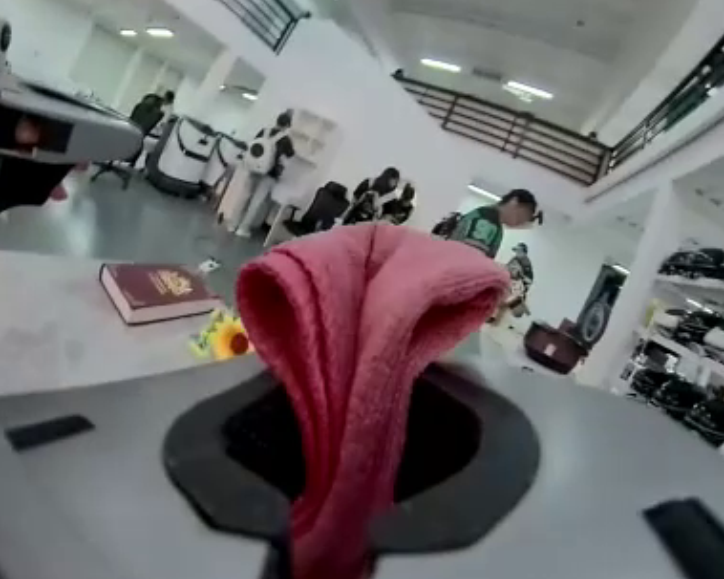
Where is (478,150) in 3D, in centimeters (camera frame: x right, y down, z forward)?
(199.7, -224.1, 422.9)

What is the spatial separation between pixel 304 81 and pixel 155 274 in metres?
4.209

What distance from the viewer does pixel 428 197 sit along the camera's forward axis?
11.033 ft

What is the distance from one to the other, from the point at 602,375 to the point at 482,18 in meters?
6.056

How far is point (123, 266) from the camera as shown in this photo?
527mm

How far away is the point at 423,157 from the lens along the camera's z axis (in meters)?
3.279

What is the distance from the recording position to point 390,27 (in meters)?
4.925

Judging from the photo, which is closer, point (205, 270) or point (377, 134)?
point (205, 270)

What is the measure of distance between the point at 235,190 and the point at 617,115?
625.2 centimetres

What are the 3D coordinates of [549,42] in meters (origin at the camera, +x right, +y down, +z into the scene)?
(3.649, -4.312, 3.495)

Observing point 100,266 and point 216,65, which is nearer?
point 100,266

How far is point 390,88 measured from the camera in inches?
125.13

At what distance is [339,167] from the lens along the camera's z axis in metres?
3.598

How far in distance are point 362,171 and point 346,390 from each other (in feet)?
12.408

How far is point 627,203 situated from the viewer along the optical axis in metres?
2.593

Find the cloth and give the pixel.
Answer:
(358, 354)

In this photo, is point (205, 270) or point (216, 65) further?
point (216, 65)

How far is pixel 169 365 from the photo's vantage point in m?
0.467
